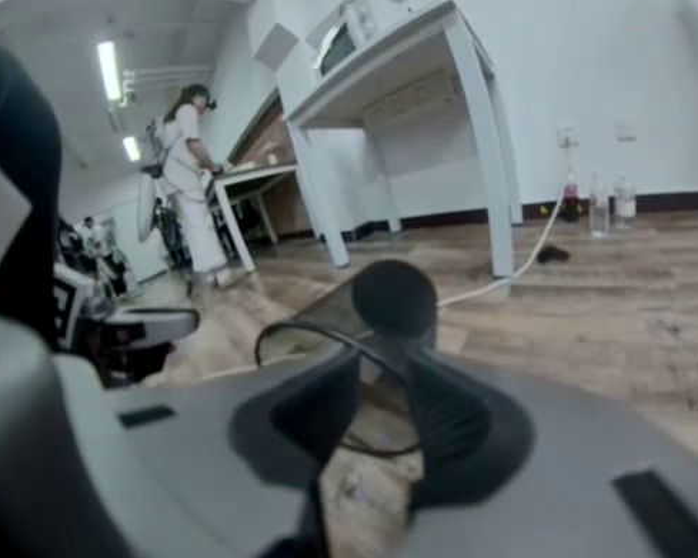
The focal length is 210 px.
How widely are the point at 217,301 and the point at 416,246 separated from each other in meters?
1.16

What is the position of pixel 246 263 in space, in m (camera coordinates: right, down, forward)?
(-0.803, -0.107, 1.617)

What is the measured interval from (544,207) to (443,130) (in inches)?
24.94

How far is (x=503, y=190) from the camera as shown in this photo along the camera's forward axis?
40.1 cm

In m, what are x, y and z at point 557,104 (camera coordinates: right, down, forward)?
(0.837, -0.689, 0.440)

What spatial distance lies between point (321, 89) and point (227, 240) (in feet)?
9.24

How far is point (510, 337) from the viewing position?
34.6 cm

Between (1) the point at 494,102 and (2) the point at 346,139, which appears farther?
(2) the point at 346,139

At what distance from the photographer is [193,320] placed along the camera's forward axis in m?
0.24

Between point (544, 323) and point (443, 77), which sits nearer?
point (544, 323)

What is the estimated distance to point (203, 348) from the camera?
0.71m

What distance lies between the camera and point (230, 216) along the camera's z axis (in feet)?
4.83

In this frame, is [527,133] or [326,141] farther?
[326,141]

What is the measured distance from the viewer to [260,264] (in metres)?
1.77

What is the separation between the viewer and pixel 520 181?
72.6cm

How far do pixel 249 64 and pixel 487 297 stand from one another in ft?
9.21

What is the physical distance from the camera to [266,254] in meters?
2.14
